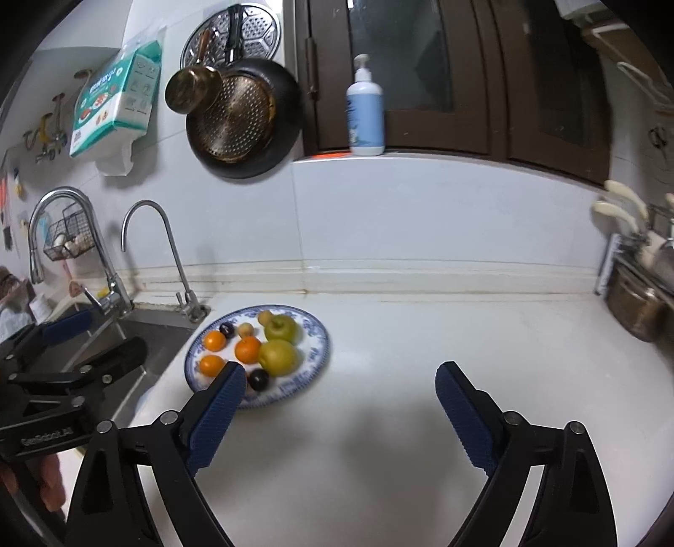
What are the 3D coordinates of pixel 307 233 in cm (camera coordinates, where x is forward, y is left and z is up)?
(46.8, 6.1, 10.3)

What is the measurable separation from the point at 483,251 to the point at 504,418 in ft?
1.48

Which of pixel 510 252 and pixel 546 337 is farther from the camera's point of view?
pixel 510 252

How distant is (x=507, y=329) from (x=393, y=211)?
28.4cm

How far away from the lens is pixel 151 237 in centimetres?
50.5

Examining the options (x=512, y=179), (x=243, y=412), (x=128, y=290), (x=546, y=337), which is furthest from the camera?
(x=128, y=290)

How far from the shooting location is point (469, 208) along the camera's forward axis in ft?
1.33

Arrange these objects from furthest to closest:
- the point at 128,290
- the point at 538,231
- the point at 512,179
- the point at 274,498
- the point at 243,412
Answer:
the point at 128,290 > the point at 538,231 > the point at 512,179 > the point at 243,412 > the point at 274,498

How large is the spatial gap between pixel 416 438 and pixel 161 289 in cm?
65.2

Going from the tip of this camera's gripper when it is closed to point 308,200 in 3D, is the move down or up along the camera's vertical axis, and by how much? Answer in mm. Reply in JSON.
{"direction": "up", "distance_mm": 194}

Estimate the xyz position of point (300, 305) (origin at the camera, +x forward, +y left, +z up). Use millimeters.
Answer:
(475, 73, -30)

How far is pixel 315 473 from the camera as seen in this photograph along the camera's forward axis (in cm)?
20.9

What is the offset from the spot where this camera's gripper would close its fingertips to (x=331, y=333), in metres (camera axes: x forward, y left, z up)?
(0.274, 0.015, -0.032)

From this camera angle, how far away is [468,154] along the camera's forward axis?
1.350ft

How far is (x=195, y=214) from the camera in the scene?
18.36 inches

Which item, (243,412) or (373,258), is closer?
(243,412)

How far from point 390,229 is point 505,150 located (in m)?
0.31

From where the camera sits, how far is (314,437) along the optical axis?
247mm

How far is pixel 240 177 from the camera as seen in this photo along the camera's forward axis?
413mm

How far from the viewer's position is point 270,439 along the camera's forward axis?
0.24 m

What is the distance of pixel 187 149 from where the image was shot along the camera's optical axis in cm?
39.3

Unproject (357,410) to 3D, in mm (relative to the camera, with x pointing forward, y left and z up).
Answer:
(277, -19, -140)

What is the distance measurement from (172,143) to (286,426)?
1.798 feet

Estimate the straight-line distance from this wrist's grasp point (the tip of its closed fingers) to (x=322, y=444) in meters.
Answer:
0.17

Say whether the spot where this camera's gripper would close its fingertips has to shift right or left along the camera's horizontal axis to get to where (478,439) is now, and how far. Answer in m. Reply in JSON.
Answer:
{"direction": "right", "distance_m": 0.045}

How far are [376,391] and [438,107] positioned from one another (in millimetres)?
500

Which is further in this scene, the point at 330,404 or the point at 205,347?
the point at 205,347
